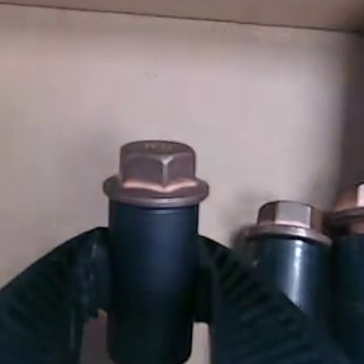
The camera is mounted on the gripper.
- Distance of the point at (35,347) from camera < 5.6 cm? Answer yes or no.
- no
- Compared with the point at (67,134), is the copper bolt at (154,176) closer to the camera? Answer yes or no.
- yes
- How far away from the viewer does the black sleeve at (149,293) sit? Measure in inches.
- around 4.6 in
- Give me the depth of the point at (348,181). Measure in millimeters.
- around 159 mm
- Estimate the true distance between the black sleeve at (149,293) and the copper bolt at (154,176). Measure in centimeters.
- around 2.4 cm
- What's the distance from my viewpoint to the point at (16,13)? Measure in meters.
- around 0.193 m
